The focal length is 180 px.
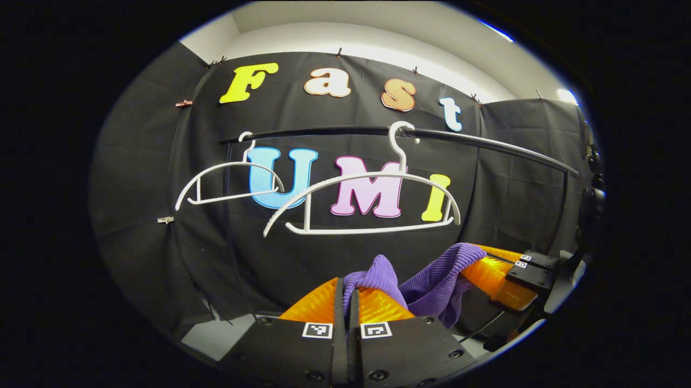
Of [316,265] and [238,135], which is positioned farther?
[316,265]

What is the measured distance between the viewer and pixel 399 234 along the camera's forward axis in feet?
2.671

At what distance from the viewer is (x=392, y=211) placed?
2.631 ft

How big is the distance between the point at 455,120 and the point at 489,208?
651mm

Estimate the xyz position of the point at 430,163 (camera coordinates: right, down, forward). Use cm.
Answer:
(42.4, -18.7, 76.9)

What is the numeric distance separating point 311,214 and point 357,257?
13.10 inches

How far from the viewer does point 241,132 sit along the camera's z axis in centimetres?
63.3

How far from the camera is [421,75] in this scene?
0.752 m

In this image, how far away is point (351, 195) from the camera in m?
0.761

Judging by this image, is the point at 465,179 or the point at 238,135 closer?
the point at 238,135

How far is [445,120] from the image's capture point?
0.816m

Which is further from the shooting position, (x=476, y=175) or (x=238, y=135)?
(x=476, y=175)

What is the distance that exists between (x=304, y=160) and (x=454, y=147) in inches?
30.60

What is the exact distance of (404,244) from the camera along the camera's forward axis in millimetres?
828

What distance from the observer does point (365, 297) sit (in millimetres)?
105

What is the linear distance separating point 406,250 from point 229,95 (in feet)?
4.305

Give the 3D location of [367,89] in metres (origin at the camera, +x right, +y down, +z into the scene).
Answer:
(0.113, -0.613, 0.714)

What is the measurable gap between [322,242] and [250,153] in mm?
558

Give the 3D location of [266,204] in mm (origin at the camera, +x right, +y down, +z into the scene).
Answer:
(-341, 41, 693)

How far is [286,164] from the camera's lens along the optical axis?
2.274 ft

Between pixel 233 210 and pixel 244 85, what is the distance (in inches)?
28.21
